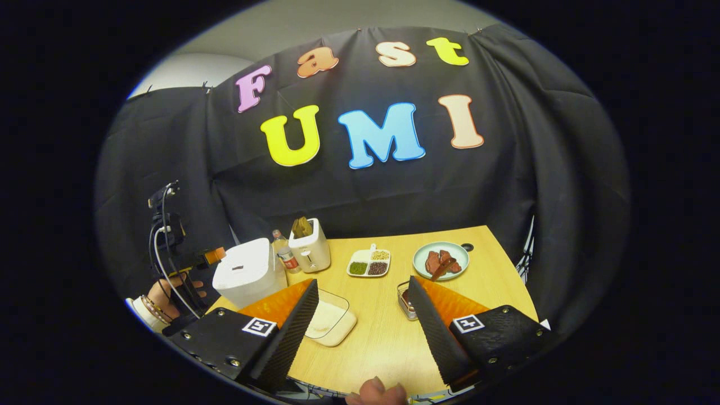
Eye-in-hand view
Report the point-to-point distance between pixel (506, 260) and pixel (380, 159).
Options: 44 centimeters | 69 centimeters
69 centimeters

I'd like the distance from the camera to pixel (380, 159).
Options: 124 centimeters | 76 centimeters
76 centimeters

Which is farther away in this picture, pixel (306, 104) or pixel (221, 203)?
Options: pixel (306, 104) | pixel (221, 203)
pixel (221, 203)

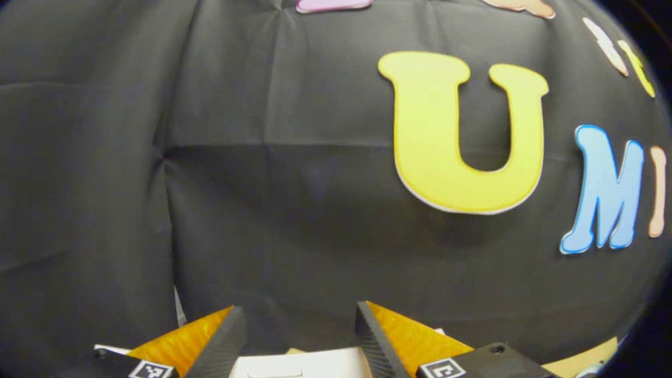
Report the point-to-point distance between pixel (426, 200) and pixel (285, 278).
Options: 37 centimeters | 64 centimeters
37 centimeters

I'd like the distance from the camera to pixel (496, 302).
Options: 44 centimeters | 265 centimeters | 80 centimeters | 145 centimeters
44 centimeters

Which is farther away in this picture, pixel (285, 278) or pixel (459, 51)?
Options: pixel (285, 278) | pixel (459, 51)
pixel (285, 278)

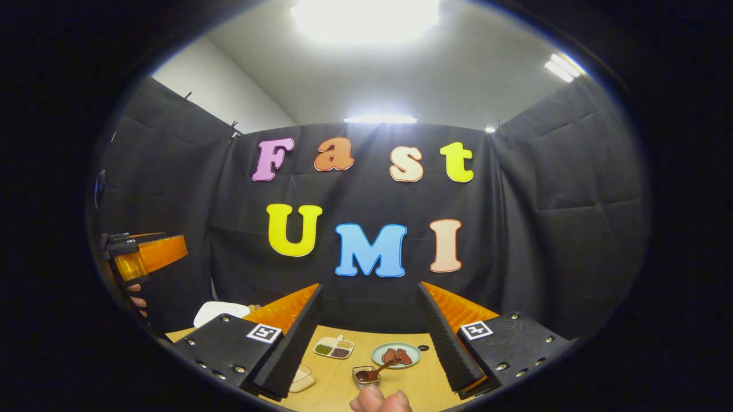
Report the point-to-point distance between pixel (263, 161) and pixel (224, 195).
Options: 37 centimeters | 24 centimeters
37 centimeters

I'd like the distance from the camera to pixel (263, 161).
Options: 195 centimeters | 96 centimeters
96 centimeters

Which is farther away in this picture, pixel (369, 107) or pixel (437, 203)?
Options: pixel (437, 203) | pixel (369, 107)
pixel (369, 107)

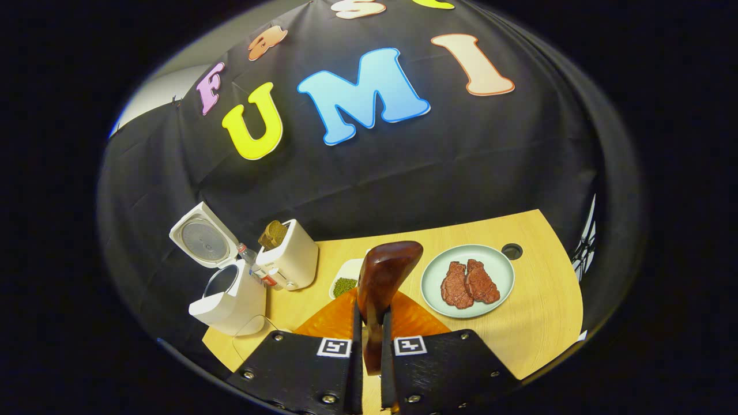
Report the point-to-point distance between pixel (477, 260) and pixel (433, 143).
Options: 25 centimeters | 36 centimeters
36 centimeters

I'd like the distance from the camera to pixel (497, 141).
Options: 161 centimeters | 40 centimeters | 20 centimeters | 80 centimeters
40 centimeters

